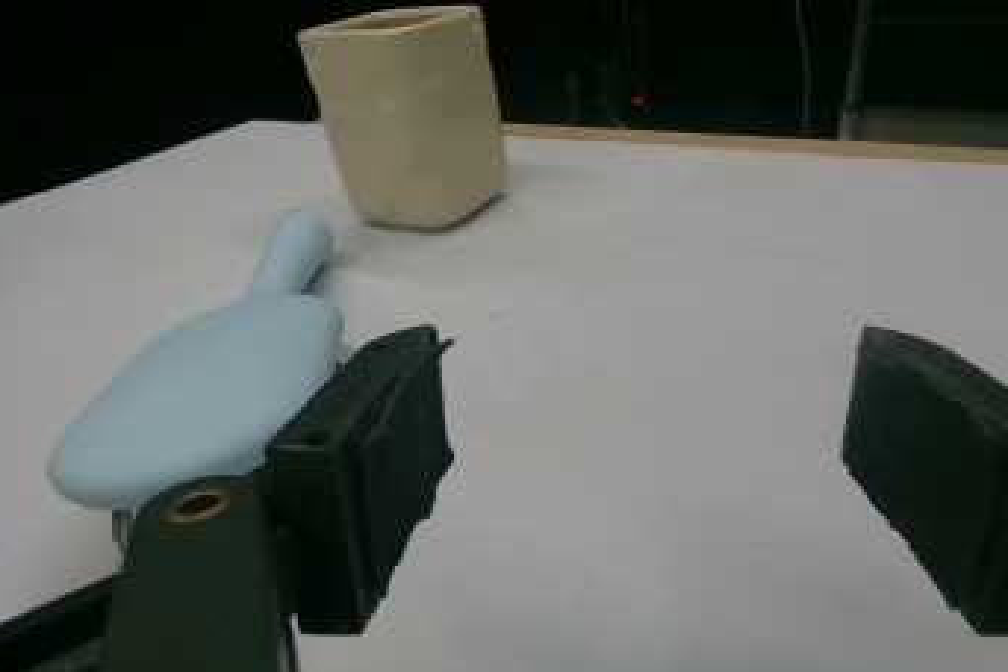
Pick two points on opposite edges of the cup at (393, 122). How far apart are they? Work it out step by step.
True size ≈ 9.2 cm
Opposite edges: (329, 134), (495, 105)
Size in the image = √((495 − 329)² + (134 − 105)²) = 169 px
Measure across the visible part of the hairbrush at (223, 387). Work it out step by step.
True size ≈ 9.7 cm
Opposite edges: (94, 508), (320, 297)
Size in the image = √((320 − 94)² + (508 − 297)²) = 309 px
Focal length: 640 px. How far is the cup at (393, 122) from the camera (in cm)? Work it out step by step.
Depth = focal length × true size ÷ size in the image = 640 × 9.2 ÷ 169 = 34.8 cm
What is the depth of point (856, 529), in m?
0.174
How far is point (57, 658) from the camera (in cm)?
6.1
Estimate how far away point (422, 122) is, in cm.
33.0
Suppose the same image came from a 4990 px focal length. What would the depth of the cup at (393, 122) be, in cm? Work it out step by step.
Depth = focal length × true size ÷ size in the image = 4990 × 9.2 ÷ 169 = 271.6 cm
